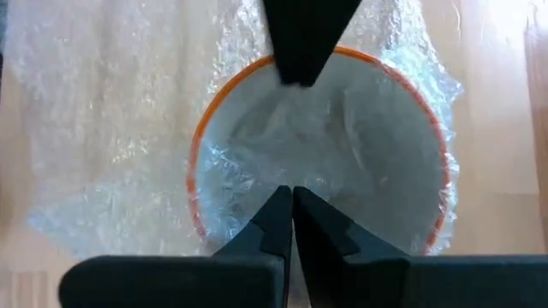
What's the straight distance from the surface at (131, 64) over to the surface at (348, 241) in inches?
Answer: around 6.9 inches
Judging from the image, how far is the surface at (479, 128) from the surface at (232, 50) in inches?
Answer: around 6.7 inches
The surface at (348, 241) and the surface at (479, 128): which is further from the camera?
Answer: the surface at (479, 128)
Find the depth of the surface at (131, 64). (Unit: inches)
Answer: around 6.9 inches
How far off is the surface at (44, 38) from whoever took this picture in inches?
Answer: around 6.9 inches
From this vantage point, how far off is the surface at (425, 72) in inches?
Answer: around 7.1 inches
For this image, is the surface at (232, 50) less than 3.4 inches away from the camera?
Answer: nope
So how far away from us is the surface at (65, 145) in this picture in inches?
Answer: around 6.7 inches
